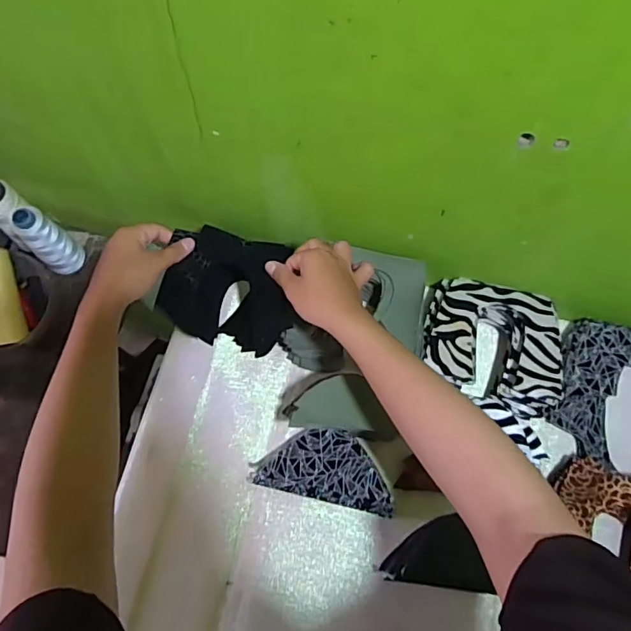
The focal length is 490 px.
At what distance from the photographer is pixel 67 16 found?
0.374m

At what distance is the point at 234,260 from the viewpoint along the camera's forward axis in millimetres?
549

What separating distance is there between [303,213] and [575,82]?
11.90 inches

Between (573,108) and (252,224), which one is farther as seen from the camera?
(252,224)

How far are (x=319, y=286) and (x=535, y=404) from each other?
30.1cm

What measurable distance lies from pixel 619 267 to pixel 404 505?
1.135 feet

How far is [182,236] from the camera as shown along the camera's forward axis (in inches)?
21.09

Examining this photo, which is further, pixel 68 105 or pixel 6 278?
pixel 6 278

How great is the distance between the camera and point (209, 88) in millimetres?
406

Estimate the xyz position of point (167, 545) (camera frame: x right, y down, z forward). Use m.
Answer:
(-0.161, 0.251, 0.533)

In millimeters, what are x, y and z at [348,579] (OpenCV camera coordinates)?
(36, 287, 533)

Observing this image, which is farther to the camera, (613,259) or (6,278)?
(6,278)

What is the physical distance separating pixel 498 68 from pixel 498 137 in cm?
6.0

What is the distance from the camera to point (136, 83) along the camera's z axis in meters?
0.421

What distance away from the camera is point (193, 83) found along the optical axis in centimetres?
40.3

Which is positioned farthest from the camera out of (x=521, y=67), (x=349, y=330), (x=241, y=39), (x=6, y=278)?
(x=6, y=278)

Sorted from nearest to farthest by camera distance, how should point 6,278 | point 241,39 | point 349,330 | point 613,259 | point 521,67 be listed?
1. point 521,67
2. point 241,39
3. point 349,330
4. point 613,259
5. point 6,278

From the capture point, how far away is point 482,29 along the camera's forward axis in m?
0.296

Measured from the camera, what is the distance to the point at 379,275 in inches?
22.98

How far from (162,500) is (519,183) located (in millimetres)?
486

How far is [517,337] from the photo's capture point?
0.577 meters

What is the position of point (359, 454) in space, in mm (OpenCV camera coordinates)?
(50, 158, 554)

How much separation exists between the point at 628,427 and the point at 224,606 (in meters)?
0.525
